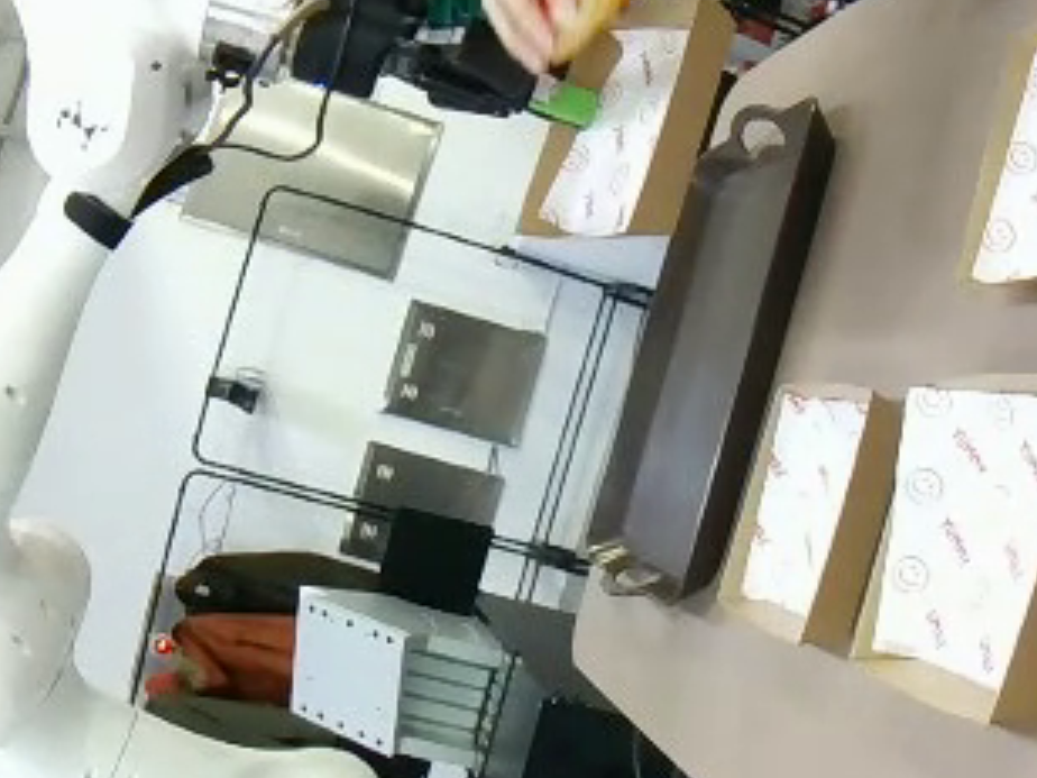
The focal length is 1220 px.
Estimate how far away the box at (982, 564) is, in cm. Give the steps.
Physical span ≈ 14.8 cm
Endpoints: (949, 708), (1025, 380)
Span in the image = sqrt((1025 - 949)^2 + (708 - 380)^2) = 337 px
Depth = focal length * physical span / span in the image = 1220 * 14.8 / 337 = 53.6 cm
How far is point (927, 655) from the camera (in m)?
0.558
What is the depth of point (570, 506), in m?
4.409
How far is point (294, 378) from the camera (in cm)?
407.9
